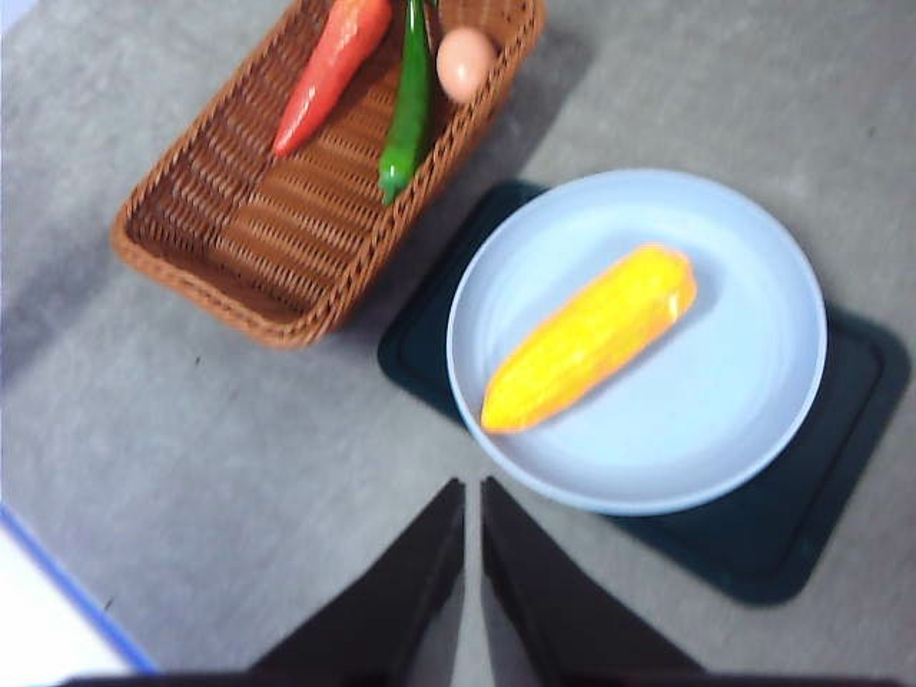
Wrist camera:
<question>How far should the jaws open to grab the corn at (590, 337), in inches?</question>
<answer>Around 1.8 in, I'd say.</answer>
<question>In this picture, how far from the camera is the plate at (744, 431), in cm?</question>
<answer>The plate at (744, 431) sits about 33.4 cm away.</answer>
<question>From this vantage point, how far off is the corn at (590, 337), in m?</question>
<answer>Looks like 0.336 m.</answer>
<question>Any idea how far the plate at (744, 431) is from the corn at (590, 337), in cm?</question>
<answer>9.3 cm</answer>
